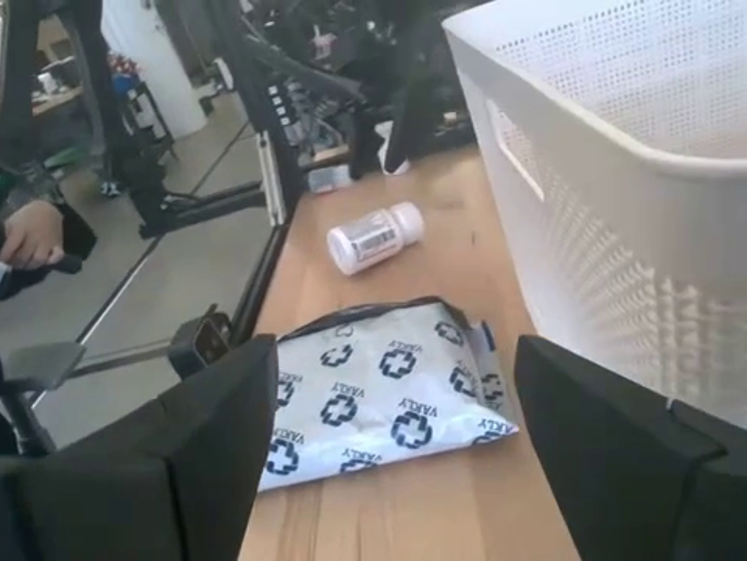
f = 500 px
If someone viewed this photo upside down, would the small white cylindrical plastic bottle near [378, 234] look lower than the white pack to them?
Yes
If a depth image from this camera shows near things brighter, would the small white cylindrical plastic bottle near [378, 234] appear brighter than the white pack?
No
Trimming the picture strip by strip from its top, does the small white cylindrical plastic bottle near [378, 234] survive longer than the white pack?
No
